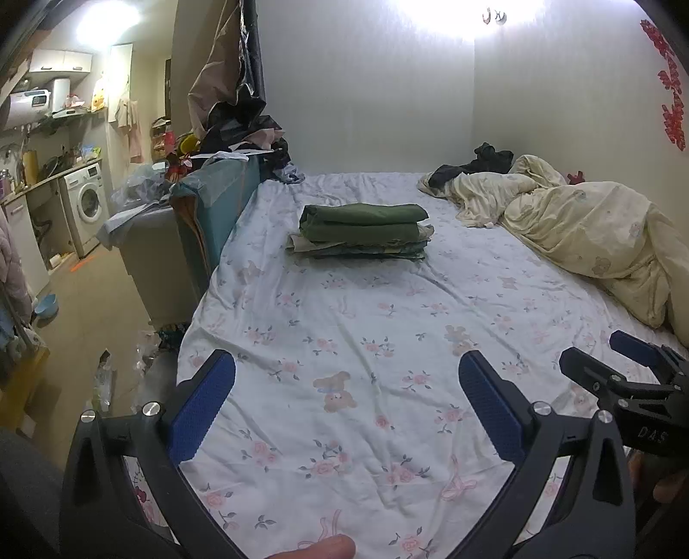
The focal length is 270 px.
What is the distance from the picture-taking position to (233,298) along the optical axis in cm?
47.6

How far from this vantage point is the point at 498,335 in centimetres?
42.1

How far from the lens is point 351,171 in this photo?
165.7 centimetres

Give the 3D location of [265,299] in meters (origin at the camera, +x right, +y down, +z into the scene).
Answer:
(-0.153, 0.044, 0.487)

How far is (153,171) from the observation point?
71.6cm

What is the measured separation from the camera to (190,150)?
964 millimetres

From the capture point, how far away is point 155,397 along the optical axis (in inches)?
24.91

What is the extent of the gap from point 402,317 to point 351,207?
0.263 meters

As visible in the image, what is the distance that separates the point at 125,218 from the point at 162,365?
19.27 inches

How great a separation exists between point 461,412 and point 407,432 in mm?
84

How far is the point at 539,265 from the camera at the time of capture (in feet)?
2.097

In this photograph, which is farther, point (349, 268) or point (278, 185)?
point (278, 185)

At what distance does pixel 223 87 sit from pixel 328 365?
4.346ft

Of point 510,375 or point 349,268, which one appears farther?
point 349,268

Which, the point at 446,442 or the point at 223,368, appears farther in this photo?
the point at 446,442

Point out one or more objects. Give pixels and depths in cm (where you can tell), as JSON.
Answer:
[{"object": "crumpled cream duvet", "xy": [594, 231]}, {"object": "bed", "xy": [352, 327], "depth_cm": 44.1}, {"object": "teal chair", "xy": [215, 202], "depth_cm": 53.0}, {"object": "washing machine", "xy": [85, 206]}]

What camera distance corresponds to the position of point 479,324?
17.71 inches

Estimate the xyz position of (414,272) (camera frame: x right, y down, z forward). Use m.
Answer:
(0.159, -0.007, 0.599)
